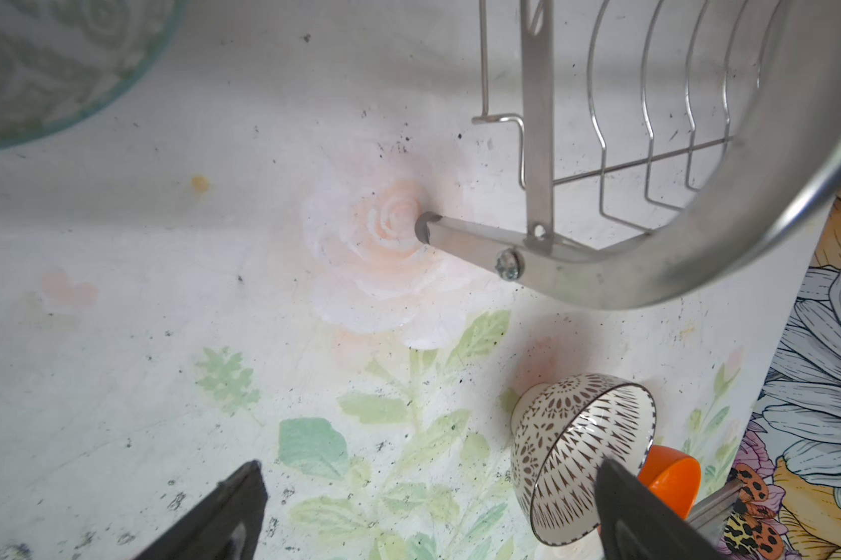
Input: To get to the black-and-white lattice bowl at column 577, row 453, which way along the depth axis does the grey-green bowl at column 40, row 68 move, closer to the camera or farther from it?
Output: Farther.
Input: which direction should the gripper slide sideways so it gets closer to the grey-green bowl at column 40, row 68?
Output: Left.
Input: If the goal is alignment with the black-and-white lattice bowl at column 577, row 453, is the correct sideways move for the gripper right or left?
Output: Right.
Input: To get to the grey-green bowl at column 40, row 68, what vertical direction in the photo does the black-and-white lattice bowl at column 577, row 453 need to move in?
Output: Up.
